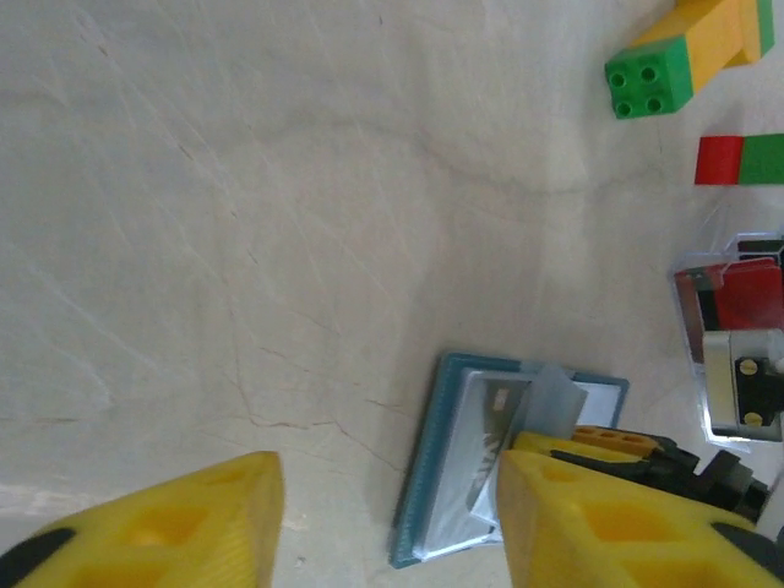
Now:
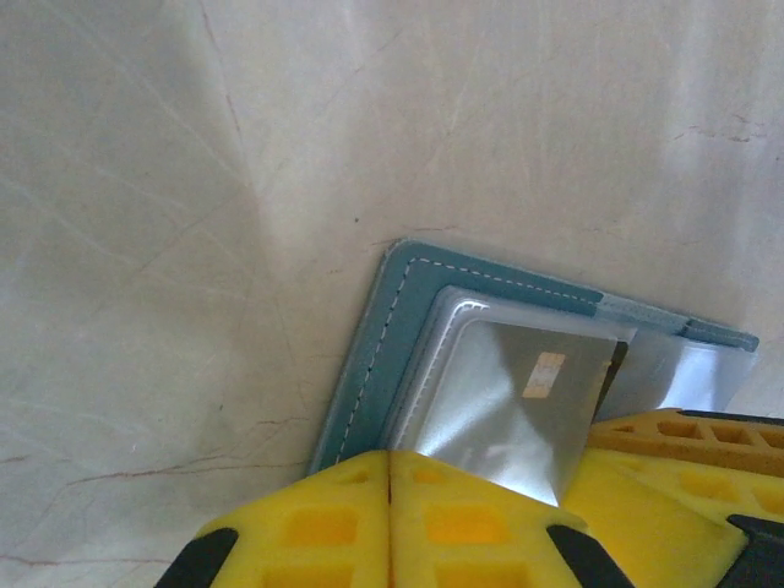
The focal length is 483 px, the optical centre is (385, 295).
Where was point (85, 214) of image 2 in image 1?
[399, 307]
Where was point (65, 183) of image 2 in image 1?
[399, 298]
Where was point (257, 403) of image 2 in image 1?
[418, 386]
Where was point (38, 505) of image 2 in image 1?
[353, 405]
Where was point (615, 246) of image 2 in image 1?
[543, 354]
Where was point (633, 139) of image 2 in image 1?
[548, 310]
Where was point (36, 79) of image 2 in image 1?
[403, 272]
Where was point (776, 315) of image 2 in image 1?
[629, 416]
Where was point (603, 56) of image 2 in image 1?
[536, 280]
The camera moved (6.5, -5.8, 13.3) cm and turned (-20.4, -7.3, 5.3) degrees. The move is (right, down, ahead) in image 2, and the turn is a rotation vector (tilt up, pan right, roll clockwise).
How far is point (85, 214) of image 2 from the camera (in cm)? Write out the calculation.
Match in image 1: (399, 307)
Lens distortion: small
With the camera's turn undone = (399, 307) rotated by (20.4, 7.3, -5.3) degrees = (457, 123)
Disparity in x = 457 - 85 = 372 px
Pixels from centre = 457 - 385 = 72 px
Depth = (focal length * move right - pixels from centre * move ahead) / disparity = (483 * 6.5 - 72 * 13.3) / 372 = (3139.5 - 957.6) / 372 = 2181.9 / 372 = 5.9 cm
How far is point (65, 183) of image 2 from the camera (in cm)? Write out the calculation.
Match in image 1: (399, 298)
Lens distortion: small
With the camera's turn undone = (399, 298) rotated by (20.4, 7.3, -5.3) degrees = (456, 113)
Disparity in x = 456 - 65 = 391 px
Pixels from centre = 456 - 385 = 71 px
Depth = (focal length * move right - pixels from centre * move ahead) / disparity = (483 * 6.5 - 71 * 13.3) / 391 = (3139.5 - 944.3) / 391 = 2195.2 / 391 = 5.6 cm
